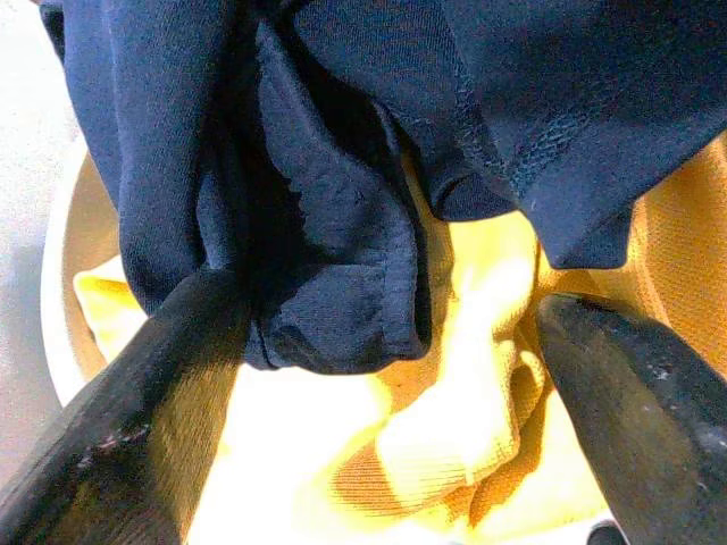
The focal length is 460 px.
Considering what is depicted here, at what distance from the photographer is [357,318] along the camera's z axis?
0.108 metres

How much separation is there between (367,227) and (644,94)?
62mm

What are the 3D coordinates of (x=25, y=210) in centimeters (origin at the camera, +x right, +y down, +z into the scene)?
(-20.8, -3.9, 27.3)

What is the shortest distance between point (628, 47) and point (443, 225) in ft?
0.212

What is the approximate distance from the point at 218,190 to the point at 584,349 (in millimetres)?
81

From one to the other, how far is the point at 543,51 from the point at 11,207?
1.012 feet

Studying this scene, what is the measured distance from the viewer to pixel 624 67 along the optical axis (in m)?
0.068

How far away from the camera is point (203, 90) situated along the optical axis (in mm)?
92

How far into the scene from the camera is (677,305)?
0.095 meters

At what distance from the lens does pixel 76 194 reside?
0.832ft

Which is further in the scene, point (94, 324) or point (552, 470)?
point (94, 324)

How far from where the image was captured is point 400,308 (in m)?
0.107

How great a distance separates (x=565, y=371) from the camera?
0.090m

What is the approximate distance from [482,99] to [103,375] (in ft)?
0.253

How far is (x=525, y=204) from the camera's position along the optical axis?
0.274 feet

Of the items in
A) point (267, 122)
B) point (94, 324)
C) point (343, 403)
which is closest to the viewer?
point (267, 122)

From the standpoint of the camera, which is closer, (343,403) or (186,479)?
(186,479)

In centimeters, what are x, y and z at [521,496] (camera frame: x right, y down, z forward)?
(3.9, 5.6, 11.2)

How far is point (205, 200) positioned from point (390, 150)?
0.146ft

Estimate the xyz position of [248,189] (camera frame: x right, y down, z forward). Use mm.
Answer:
(-28, -20, 109)

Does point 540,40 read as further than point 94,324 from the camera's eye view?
No

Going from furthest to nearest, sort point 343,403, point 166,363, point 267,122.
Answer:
point 343,403 > point 267,122 > point 166,363

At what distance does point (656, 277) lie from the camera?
9.8cm
